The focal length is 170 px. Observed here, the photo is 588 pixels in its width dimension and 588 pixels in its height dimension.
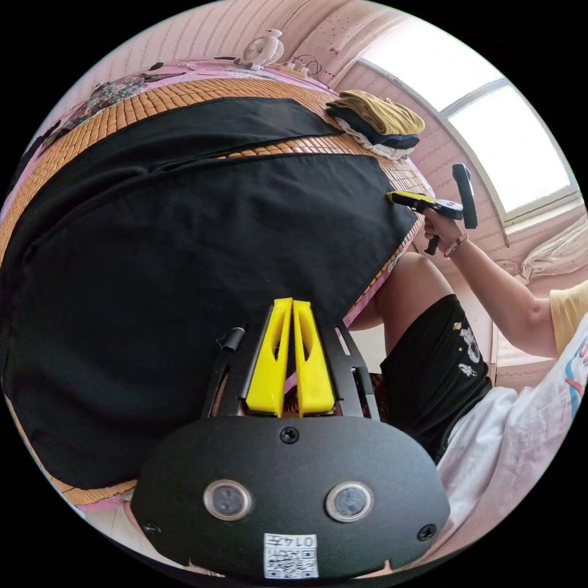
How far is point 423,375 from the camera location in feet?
0.715

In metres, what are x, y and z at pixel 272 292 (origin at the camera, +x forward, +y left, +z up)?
(0.172, 0.023, 0.007)

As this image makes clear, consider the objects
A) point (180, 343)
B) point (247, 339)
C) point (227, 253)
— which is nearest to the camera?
point (247, 339)

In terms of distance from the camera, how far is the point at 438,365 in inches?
8.27

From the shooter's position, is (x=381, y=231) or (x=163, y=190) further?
(x=381, y=231)

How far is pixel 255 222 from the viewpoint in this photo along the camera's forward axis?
6.89 inches

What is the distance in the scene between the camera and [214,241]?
153mm

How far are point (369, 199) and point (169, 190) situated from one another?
33.3 centimetres

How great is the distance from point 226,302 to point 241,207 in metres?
0.106

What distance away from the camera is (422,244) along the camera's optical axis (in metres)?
1.436

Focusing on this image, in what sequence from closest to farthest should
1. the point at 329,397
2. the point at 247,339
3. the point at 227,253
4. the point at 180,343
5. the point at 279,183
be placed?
the point at 329,397
the point at 247,339
the point at 180,343
the point at 227,253
the point at 279,183

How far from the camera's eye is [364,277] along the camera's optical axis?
9.17 inches

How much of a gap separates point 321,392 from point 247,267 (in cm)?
13.6

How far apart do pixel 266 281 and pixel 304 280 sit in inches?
1.64

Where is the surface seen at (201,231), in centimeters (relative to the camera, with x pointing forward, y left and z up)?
(14.8, 9.4, 6.7)

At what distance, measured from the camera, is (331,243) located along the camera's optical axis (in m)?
0.217

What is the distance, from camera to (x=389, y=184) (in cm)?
36.4

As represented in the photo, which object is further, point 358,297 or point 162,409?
point 358,297

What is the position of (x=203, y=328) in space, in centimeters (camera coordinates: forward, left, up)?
(13.8, 8.2, -2.5)

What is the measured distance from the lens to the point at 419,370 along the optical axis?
22.5 cm

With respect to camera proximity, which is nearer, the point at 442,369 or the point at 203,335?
the point at 203,335

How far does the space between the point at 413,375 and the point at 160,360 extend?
1.118 feet

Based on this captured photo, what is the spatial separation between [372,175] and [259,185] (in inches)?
12.37
